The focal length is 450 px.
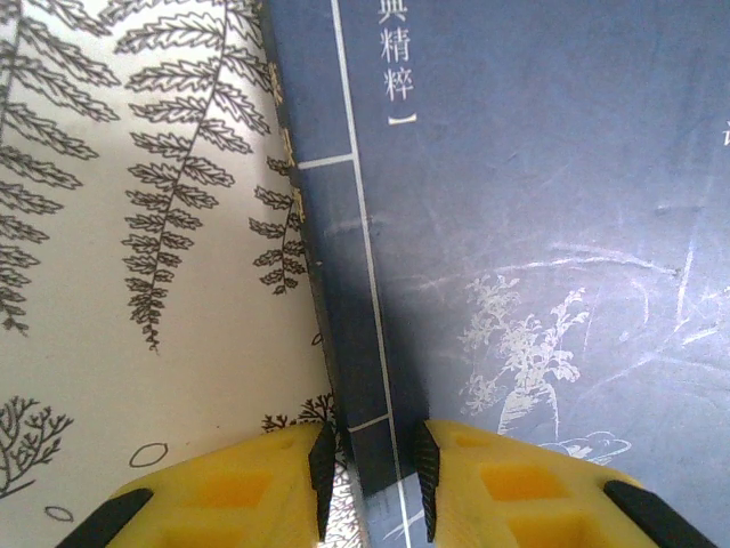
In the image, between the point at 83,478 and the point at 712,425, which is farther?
the point at 712,425

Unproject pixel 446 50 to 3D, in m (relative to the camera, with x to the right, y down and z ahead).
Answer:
(0.013, -0.036, 0.072)

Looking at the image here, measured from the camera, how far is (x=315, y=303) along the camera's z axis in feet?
0.267

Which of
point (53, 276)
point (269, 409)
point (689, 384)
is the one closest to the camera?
point (53, 276)

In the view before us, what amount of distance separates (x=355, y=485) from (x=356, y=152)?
0.069 meters

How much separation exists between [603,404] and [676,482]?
7.1 centimetres

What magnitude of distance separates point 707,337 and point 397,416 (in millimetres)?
114

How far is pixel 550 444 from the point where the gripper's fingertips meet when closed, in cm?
5.1

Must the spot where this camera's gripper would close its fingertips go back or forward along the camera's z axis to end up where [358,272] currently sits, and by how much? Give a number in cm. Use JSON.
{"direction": "back", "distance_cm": 1.8}

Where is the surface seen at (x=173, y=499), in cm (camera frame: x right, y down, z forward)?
(-2.7, 3.1, 6.1)

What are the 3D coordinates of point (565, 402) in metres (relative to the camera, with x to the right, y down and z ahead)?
(0.050, 0.033, 0.113)

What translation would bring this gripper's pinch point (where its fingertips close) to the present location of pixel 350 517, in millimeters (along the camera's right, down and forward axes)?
(-6, 22, 8)

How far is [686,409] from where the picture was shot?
146 mm

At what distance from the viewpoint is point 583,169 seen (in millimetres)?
94

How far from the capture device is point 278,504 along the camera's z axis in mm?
60

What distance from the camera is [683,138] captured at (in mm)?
108

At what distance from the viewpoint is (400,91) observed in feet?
0.231

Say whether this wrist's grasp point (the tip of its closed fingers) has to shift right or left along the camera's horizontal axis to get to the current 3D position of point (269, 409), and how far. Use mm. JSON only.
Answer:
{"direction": "left", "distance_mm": 21}

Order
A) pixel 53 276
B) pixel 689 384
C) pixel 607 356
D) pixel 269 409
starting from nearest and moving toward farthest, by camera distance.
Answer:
pixel 53 276 → pixel 269 409 → pixel 607 356 → pixel 689 384

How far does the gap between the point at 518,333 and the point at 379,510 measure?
4.9 centimetres

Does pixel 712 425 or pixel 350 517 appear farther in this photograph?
pixel 712 425

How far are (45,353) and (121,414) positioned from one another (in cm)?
1.6

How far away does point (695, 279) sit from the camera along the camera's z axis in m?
0.129

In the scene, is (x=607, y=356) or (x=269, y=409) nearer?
(x=269, y=409)

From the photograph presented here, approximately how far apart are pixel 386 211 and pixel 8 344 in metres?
0.060

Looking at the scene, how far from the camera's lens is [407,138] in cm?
7.3

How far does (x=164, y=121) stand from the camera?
6.3 cm
